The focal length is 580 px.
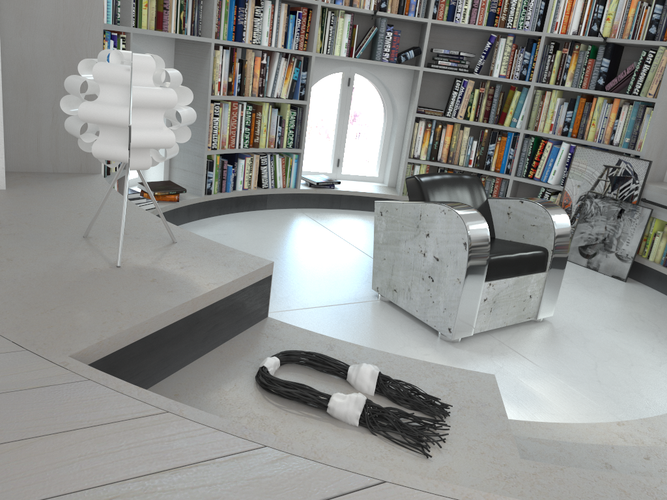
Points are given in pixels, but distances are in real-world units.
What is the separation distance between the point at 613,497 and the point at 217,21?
3.73m

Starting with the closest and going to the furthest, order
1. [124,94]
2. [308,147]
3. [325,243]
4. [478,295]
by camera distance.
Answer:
[124,94]
[478,295]
[325,243]
[308,147]

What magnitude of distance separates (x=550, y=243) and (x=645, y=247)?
5.08 feet

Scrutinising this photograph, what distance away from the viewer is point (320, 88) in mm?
31004

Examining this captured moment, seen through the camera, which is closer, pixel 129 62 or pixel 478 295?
pixel 129 62

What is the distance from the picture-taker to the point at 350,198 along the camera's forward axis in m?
5.08

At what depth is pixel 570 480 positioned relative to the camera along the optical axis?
45.8 inches

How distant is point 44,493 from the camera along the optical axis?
2.42ft

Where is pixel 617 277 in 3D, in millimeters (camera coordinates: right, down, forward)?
(2062, 326, 4188)

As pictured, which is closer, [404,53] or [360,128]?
[404,53]

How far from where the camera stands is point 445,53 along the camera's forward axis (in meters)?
4.84

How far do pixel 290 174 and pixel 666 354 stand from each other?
3.01 meters

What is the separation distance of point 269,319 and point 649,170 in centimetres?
350

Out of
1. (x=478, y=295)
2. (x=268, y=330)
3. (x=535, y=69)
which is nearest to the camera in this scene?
(x=268, y=330)

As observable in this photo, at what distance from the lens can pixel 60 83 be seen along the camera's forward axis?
220 cm

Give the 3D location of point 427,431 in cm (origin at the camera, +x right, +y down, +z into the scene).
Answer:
(21, 43, 126)

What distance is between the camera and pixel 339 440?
1193 mm

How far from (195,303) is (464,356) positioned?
1.73 m

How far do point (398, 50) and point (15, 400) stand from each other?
467cm

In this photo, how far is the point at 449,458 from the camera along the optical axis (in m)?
1.18

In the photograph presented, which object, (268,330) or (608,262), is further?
(608,262)

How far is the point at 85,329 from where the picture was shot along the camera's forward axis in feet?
3.77

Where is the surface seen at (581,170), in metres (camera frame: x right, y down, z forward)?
(1.92, -0.48, 4.46)
